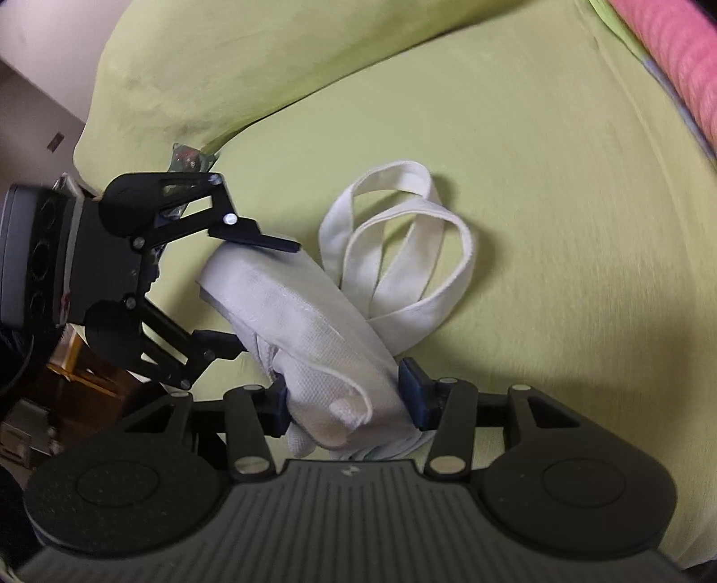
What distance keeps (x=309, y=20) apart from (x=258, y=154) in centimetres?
25.2

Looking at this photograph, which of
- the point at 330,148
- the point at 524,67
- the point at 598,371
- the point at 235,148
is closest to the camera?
the point at 598,371

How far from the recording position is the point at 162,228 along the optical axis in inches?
8.90

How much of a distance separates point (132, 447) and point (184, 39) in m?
0.724

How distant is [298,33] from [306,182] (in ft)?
0.950

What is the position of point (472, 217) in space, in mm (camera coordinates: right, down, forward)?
(87, -51, 228)

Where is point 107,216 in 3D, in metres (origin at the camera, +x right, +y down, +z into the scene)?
(-0.193, -0.056, 0.208)

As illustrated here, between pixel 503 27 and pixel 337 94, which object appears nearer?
pixel 503 27

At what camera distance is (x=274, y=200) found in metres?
0.412

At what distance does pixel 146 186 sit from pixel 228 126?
0.575m

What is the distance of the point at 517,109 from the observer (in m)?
0.245

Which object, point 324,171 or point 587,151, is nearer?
point 587,151

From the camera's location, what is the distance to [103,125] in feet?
2.633

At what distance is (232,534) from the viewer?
3.7 centimetres

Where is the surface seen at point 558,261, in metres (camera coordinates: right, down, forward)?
(0.128, -0.016, 0.179)

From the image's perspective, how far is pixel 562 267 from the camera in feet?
0.578

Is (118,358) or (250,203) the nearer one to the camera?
(118,358)

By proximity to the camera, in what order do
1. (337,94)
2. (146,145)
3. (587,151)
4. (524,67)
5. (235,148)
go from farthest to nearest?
(146,145) > (235,148) > (337,94) > (524,67) > (587,151)

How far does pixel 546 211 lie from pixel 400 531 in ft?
0.720

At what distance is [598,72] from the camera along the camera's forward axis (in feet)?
0.674

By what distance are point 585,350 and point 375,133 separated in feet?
0.978

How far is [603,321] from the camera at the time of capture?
0.149 meters

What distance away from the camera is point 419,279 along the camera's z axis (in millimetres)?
223
